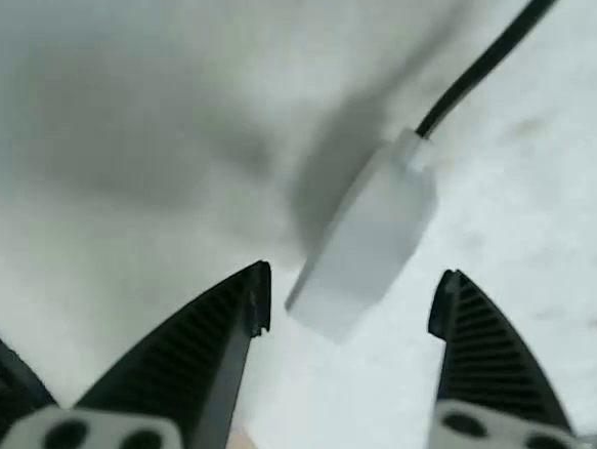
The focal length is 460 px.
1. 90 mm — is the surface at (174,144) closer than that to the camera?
no
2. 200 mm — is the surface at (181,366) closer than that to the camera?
yes
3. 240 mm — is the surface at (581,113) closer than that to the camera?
yes
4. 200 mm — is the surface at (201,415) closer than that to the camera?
yes
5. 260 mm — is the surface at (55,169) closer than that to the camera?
yes
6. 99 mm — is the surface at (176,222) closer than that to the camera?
no
